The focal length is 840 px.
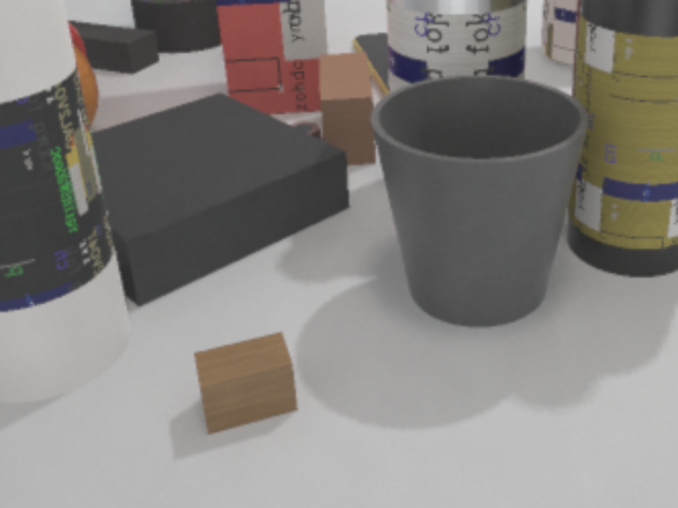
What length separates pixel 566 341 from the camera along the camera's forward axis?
333mm

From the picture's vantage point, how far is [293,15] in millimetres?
507

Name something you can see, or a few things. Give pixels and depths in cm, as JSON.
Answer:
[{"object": "block", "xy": [348, 107], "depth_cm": 45.6}]

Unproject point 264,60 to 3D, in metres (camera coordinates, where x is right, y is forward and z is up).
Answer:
(-0.046, 0.523, 0.122)

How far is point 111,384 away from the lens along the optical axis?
0.34 m

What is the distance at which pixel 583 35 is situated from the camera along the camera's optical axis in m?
0.33

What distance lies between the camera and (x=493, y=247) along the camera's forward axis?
316mm

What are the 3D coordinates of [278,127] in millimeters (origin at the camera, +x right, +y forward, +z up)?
(-31, 445, 68)

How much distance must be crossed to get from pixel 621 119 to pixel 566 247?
80mm

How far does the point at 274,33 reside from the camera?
513 millimetres

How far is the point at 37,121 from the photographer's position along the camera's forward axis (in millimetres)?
285

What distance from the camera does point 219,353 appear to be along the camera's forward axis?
0.31 meters
